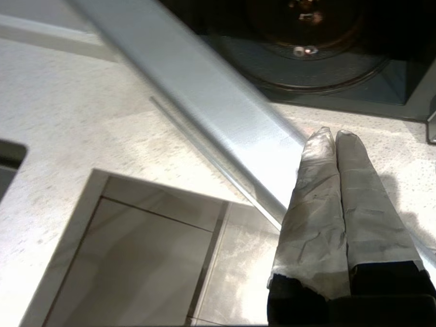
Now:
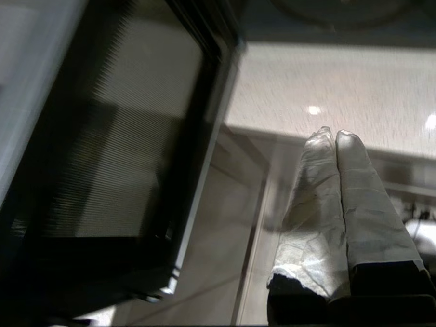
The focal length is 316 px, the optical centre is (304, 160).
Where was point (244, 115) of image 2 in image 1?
[178, 173]
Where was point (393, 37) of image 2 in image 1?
[349, 103]
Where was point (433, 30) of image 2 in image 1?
[392, 99]
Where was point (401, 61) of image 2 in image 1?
[358, 126]
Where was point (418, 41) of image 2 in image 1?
[376, 108]
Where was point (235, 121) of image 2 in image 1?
[167, 179]
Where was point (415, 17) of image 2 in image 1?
[373, 84]
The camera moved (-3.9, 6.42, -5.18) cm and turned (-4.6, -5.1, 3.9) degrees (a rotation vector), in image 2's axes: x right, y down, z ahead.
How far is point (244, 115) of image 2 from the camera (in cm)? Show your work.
In image 1: (178, 173)
Lens distortion: small
With the camera's turn undone = (178, 173) rotated by (4.6, 5.1, -3.9) degrees = (210, 155)
Disparity in y = 155 − 115 = 40 px
Pixels from centre = 155 − 160 = -5 px
Depth = (focal length × move down − pixels from centre × move ahead) ÷ disparity = (316 × 6.42 − (-5) × (-5.18)) ÷ 40 = (2028.72 − 25.9) ÷ 40 = 2002.82 ÷ 40 = 50.1 cm
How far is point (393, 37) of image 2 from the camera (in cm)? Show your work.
In image 1: (349, 103)
Lens distortion: small
With the camera's turn undone = (349, 103) rotated by (4.6, 5.1, -3.9) degrees = (374, 71)
Disparity in y = 71 − 37 = 34 px
Pixels from centre = 71 − 160 = -89 px
Depth = (focal length × move down − pixels from centre × move ahead) ÷ disparity = (316 × 6.42 − (-89) × (-5.18)) ÷ 34 = (2028.72 − 461.02) ÷ 34 = 1567.7 ÷ 34 = 46.1 cm
